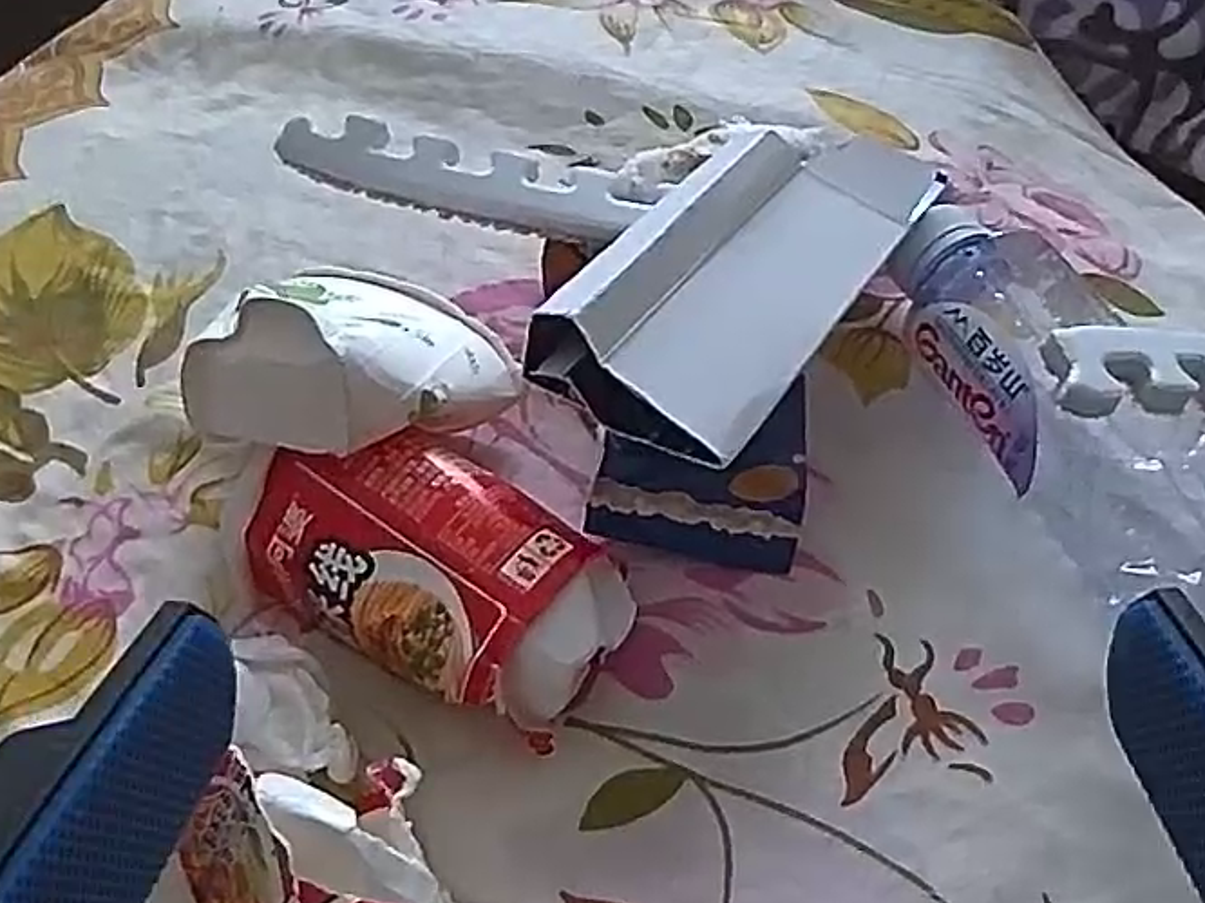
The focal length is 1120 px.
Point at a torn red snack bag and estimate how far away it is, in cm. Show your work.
Location: (398, 543)
Endpoints: (375, 661), (495, 475)
Apparent size = sqrt((495 - 375)^2 + (661 - 475)^2) = 221 px
True size: about 5.3 cm
Depth = focal length * true size / apparent size = 1120 * 5.3 / 221 = 26.9 cm
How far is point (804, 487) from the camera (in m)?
0.29
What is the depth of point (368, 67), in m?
0.47
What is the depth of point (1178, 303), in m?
0.37
